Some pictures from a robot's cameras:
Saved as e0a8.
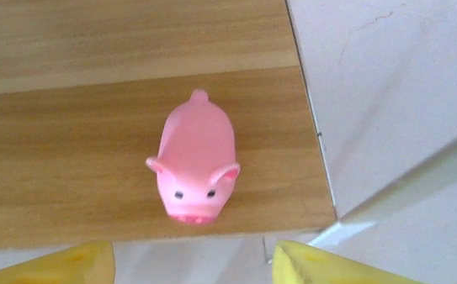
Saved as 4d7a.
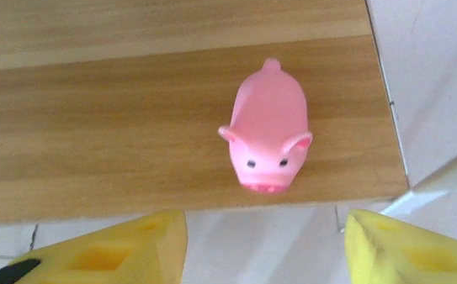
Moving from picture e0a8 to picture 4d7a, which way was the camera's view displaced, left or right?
Left.
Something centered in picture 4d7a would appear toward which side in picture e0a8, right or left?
Left.
